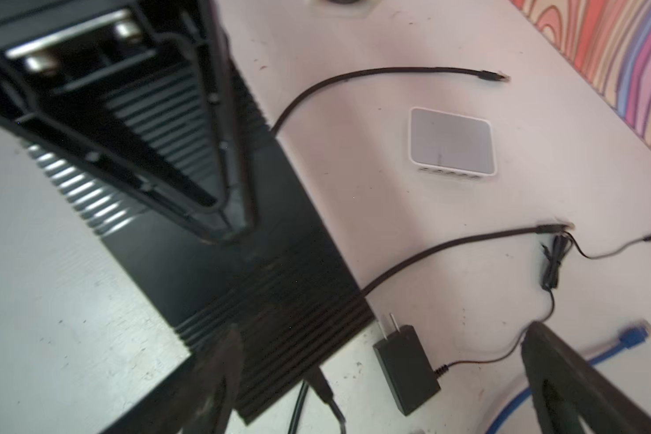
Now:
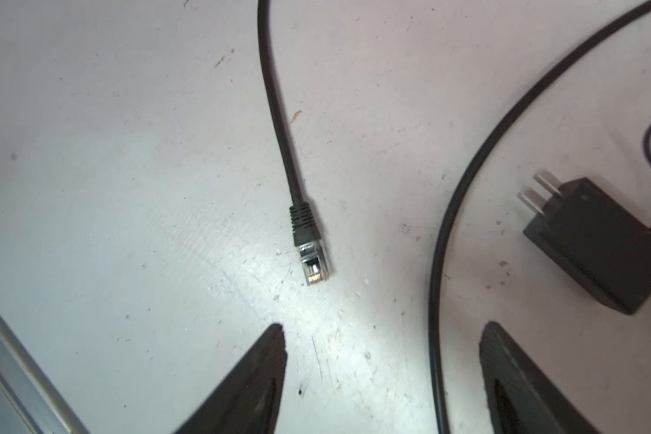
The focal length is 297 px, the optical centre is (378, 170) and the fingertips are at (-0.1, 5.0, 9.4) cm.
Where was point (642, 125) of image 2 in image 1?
[455, 302]
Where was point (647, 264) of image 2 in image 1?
[422, 389]
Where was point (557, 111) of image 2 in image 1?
[416, 277]
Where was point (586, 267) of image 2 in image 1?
[395, 379]
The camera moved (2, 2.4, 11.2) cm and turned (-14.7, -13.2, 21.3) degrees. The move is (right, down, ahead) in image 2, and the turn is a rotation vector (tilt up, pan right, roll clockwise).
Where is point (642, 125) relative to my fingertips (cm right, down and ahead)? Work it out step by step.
Match in image 1: (455, 302)
Lens distortion: small
With the camera's turn undone = (455, 302) rotated by (14.7, 13.2, -21.3) degrees = (557, 179)
Parallax in x = 557 - 642 = -85 px
Pixels from centre = 557 - 378 = 179 px
Depth = (focal length * move right - pixels from centre * move ahead) / parallax = (297 * 2 - 179 * 11.2) / (-85) = (594 - 2004.8) / (-85) = -1410.8 / (-85) = 16.6 cm
Right of the camera = (x - centre x) * depth / focal length = (642 - 378) * 16.6 / 297 = 14.8 cm
Down from the camera = (y - centre y) * depth / focal length = (125 - 170) * 16.6 / 297 = -2.5 cm
From the fingertips = (right, down, depth) - fingertips = (14.8, -2.5, 16.6) - (-0.1, 5.0, 9.4) = (14.9, -7.5, 7.2) cm
Between the fingers? no
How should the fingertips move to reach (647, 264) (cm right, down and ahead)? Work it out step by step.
Match in image 1: (422, 389)
Lens distortion: small
With the camera's turn undone = (422, 389) rotated by (14.7, 13.2, -21.3) degrees = (545, 262)
Parallax in x = 545 - 647 = -102 px
Pixels from centre = 545 - 378 = 167 px
Depth = (focal length * move right - pixels from centre * move ahead) / parallax = (297 * 2 - 167 * 11.2) / (-102) = (594 - 1870.4) / (-102) = -1276.4 / (-102) = 12.5 cm
Right of the camera: about 11.4 cm
Down from the camera: about 3.7 cm
From the fingertips = (right, down, depth) - fingertips = (11.4, 3.7, 12.5) - (-0.1, 5.0, 9.4) = (11.5, -1.3, 3.1) cm
Between the fingers? no
